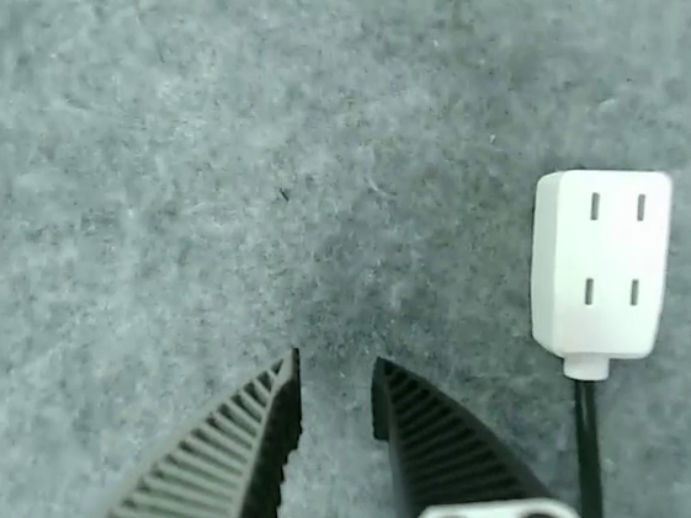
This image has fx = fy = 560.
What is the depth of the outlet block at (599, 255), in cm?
13.2
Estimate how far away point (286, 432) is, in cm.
11.0
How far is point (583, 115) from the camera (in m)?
0.154
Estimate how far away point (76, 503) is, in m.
0.138
